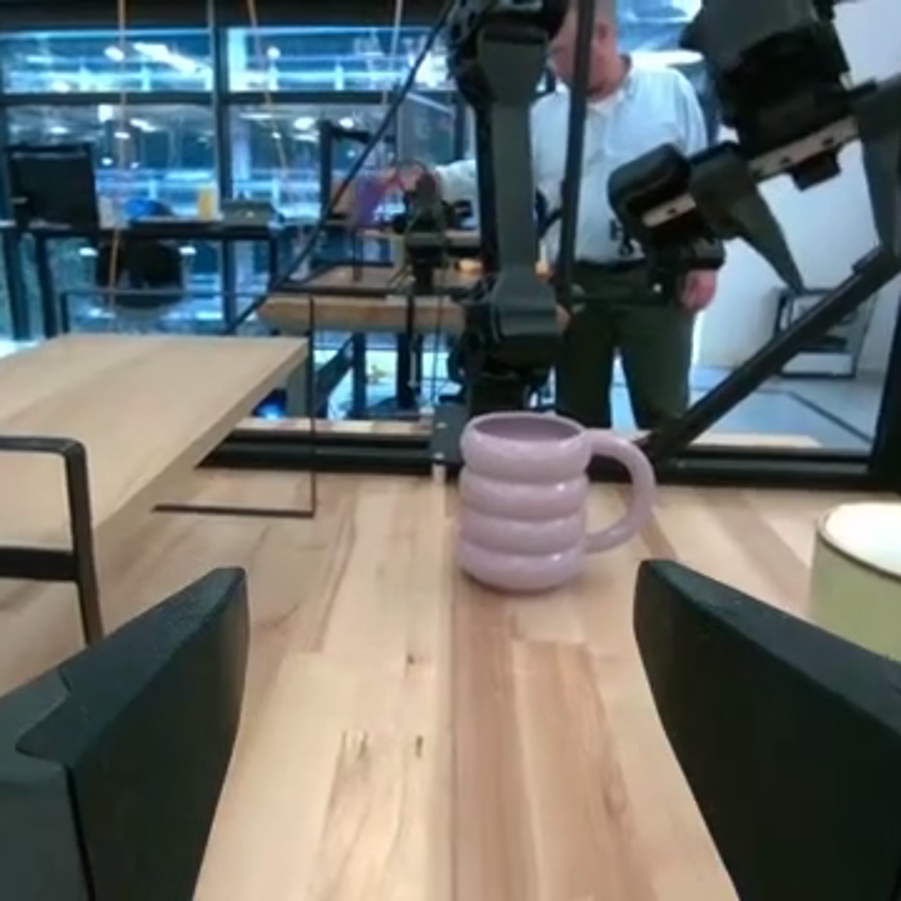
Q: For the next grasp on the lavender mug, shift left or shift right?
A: right
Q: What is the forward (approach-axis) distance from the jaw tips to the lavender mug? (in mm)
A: approximately 385 mm
